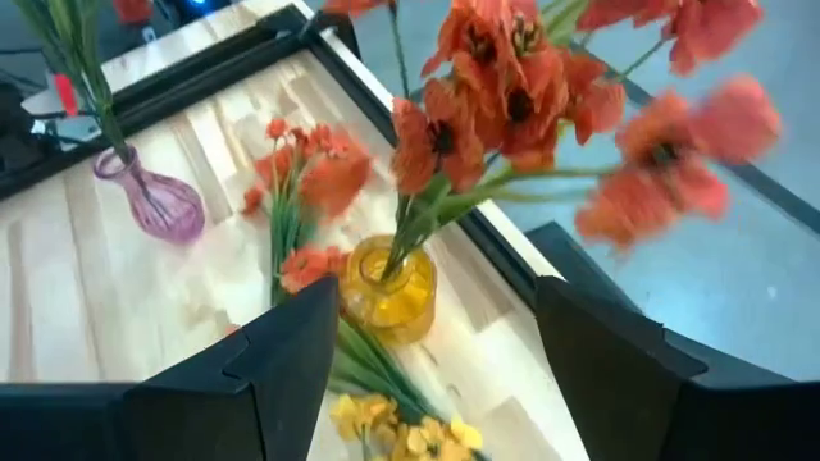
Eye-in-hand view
Question: To get the tool pointing straight at the amber vase at [391, 305], which way do I go and by how much? (in centimetres) Digits only. Use signs: + is right and down.
Answer: [-2.2, 9.6]

Question: How far ahead along the tool axis is the amber vase at [391, 305] from the TCP? (in centimetres) Digits only.
Answer: 15.3

